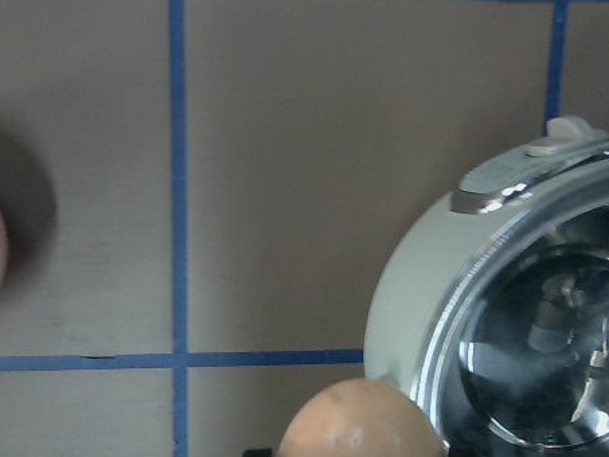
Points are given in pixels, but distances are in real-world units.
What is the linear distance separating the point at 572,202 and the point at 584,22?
182 mm

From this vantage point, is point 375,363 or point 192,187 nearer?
point 375,363

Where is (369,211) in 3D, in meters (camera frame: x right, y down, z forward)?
(0.042, -0.011, 0.408)

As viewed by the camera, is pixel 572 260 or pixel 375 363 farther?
pixel 572 260

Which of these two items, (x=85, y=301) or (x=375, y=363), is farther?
(x=85, y=301)

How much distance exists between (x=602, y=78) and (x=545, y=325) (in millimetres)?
166

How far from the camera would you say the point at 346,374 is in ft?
1.376

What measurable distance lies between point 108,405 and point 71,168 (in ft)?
0.516

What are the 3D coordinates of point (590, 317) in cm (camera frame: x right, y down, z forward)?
(18.0, 5.6, 38.7)

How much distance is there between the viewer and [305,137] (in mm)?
401

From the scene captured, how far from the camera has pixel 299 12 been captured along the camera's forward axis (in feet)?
1.292

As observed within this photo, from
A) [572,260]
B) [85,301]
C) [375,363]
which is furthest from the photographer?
[85,301]

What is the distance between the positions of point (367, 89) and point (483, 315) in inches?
6.30

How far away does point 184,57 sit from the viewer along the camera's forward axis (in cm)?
39.3

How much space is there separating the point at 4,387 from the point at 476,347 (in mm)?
308

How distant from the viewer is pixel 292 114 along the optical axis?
0.400m

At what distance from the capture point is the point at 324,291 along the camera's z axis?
41.2cm

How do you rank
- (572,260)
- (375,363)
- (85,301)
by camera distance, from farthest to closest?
(85,301)
(572,260)
(375,363)

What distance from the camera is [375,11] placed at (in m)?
0.396

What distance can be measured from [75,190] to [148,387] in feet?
0.451

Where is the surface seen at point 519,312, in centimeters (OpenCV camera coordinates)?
(13.4, 5.3, 38.5)

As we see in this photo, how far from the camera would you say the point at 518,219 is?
0.916ft

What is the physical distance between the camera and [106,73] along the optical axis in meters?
0.391
